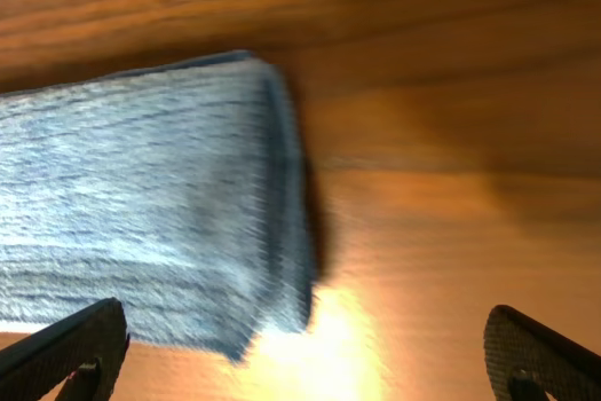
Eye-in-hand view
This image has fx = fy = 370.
Operator: Fingertips: closer than 3 centimeters to the cloth @ (120, 187)? Return a boolean.
Robot: false
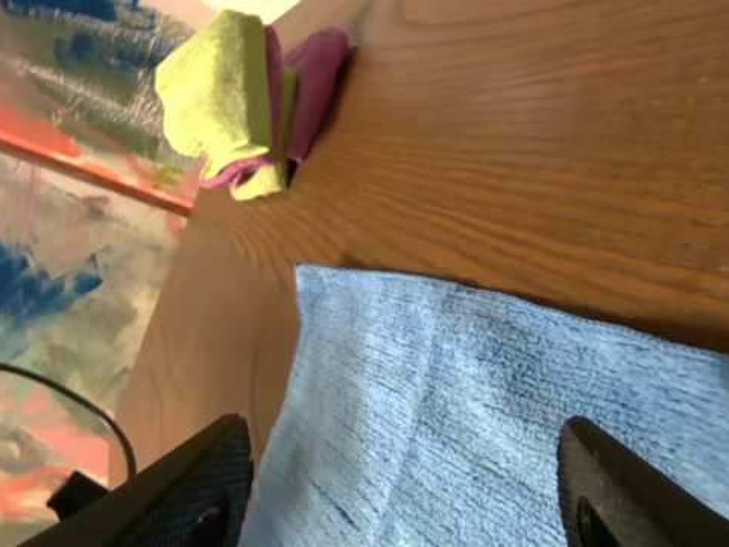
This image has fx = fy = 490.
Operator: Fingertips: closer than 17 centimeters to the lime-green cloth @ (211, 76)? Return a boolean.
Robot: false
